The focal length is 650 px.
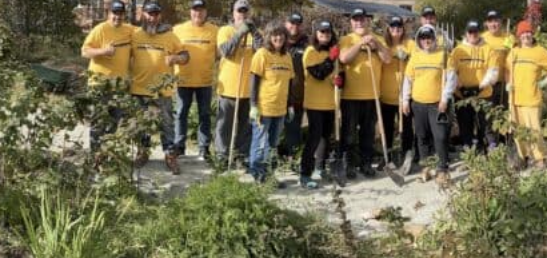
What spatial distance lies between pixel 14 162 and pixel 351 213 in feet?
8.15

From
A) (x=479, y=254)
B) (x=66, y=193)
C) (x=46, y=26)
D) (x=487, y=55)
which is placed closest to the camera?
(x=479, y=254)

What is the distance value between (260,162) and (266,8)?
18.8 meters

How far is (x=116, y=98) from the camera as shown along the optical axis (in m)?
5.30

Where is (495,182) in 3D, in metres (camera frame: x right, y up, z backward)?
(1.36, -0.34, -3.86)

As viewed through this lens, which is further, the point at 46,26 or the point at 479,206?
the point at 46,26

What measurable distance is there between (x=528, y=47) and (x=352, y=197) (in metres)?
2.40

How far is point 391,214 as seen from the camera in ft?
13.2

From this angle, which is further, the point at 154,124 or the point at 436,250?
the point at 154,124

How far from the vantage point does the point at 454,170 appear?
6.68 metres

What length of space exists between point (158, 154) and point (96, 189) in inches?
125

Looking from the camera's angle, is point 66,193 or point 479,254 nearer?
point 479,254

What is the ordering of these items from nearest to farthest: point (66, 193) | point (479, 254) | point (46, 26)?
point (479, 254) < point (66, 193) < point (46, 26)

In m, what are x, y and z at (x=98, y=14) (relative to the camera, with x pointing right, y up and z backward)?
(-5.88, 4.08, -24.94)

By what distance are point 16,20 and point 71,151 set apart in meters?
17.3

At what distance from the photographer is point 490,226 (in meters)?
3.75

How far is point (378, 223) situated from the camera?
5271 mm

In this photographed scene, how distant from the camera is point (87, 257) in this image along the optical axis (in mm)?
4187

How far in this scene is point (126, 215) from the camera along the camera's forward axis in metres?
4.96

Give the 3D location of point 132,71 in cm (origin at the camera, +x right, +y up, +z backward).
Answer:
(-136, 60, -717)

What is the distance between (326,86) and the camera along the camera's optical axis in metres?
6.44

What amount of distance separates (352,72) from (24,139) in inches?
119

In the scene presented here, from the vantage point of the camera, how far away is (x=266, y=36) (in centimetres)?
653
